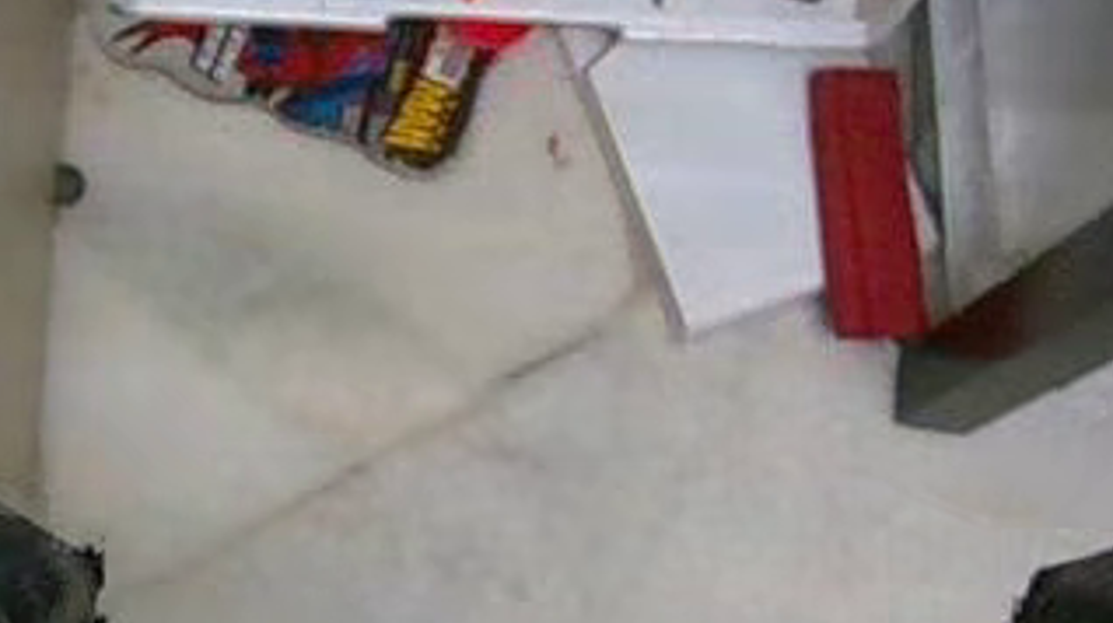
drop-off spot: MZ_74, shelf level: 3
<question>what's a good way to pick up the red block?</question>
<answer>grip it across its narrow sides</answer>
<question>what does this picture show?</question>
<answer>a pale floor seen from above, with a colourful printed package, a white panel and a red block near the top, and dark gripper tips in the bottom corners.</answer>
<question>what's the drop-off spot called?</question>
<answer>MZ_74</answer>
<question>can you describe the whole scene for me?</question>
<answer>the view looks down at a pale, marbled floor with a dark line running diagonally across it. along the top there's a colourful package partly under a white edge, a flat white panel and a red block next to a grey-white structure. dark tips poke in at both bottom corners.</answer>
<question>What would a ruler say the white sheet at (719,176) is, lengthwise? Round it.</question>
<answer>14 cm, roughly.</answer>
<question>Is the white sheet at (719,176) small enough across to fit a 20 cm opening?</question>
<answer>Yep.</answer>
